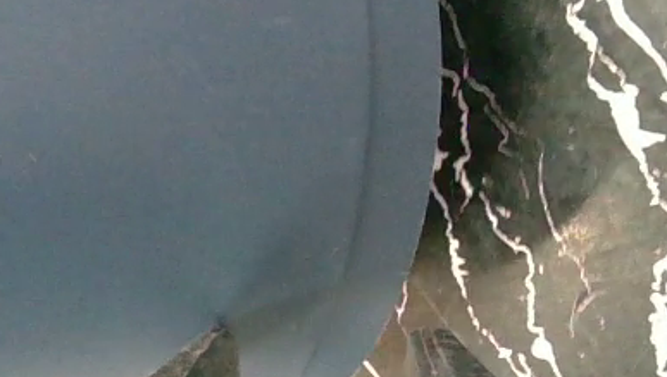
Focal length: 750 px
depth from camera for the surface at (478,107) Somewhere near 21.5 cm.
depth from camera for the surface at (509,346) Somewhere near 23.6 cm.
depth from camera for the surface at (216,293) Somewhere near 13.9 cm.
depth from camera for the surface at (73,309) Somewhere near 12.5 cm.
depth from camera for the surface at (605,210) Somewhere near 19.7 cm.
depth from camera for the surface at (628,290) Somewhere near 19.9 cm.
